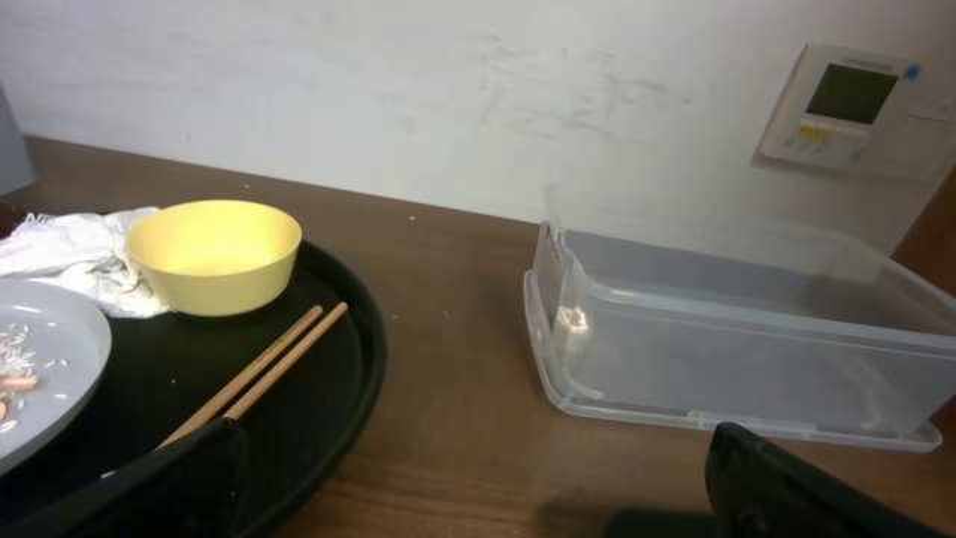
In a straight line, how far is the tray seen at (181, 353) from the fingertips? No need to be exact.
30 centimeters
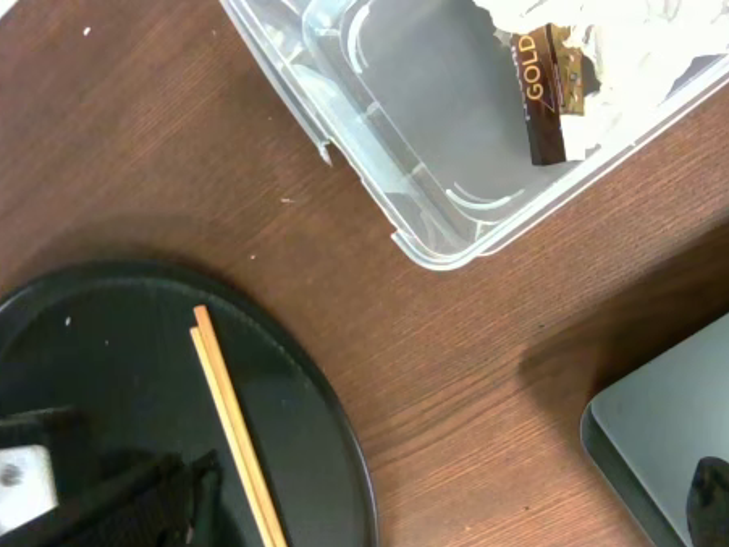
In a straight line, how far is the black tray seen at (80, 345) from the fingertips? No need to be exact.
39 centimeters
